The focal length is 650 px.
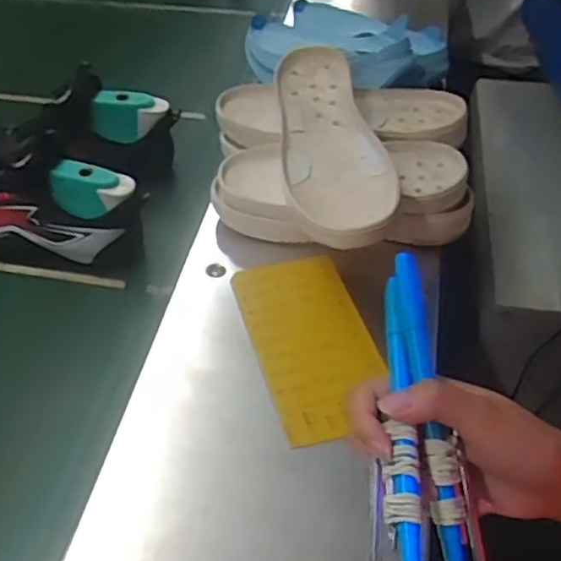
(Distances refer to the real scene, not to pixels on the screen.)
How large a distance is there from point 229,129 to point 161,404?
1.047ft

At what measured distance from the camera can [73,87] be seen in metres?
0.68

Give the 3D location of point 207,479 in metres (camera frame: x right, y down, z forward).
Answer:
(-0.052, 0.143, 0.454)

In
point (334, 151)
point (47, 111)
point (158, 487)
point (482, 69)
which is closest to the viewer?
point (158, 487)

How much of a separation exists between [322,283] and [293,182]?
9.3cm

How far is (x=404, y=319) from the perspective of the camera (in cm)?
33.0

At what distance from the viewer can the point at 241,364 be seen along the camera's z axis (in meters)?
0.52

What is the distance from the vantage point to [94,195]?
1.943ft

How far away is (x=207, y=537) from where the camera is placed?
16.69 inches

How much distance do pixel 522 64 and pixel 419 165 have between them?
0.64 meters

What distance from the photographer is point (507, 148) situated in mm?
813

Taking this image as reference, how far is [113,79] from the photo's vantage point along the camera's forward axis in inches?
46.01

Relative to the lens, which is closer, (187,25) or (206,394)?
(206,394)

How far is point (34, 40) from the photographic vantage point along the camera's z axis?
1120mm

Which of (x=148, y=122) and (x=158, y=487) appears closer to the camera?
(x=158, y=487)

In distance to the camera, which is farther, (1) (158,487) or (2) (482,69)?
(2) (482,69)

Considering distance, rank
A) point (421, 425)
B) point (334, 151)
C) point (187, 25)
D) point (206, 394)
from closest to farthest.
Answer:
1. point (421, 425)
2. point (206, 394)
3. point (334, 151)
4. point (187, 25)

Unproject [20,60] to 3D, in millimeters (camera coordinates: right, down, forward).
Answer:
(-491, -415, 1220)

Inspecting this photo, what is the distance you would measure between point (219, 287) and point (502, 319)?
27.9 cm

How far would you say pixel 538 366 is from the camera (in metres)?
0.65

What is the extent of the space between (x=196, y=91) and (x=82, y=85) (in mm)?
531

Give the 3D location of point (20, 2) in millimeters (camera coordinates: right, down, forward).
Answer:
(-419, -448, 1047)

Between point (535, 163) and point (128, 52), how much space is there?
697 millimetres
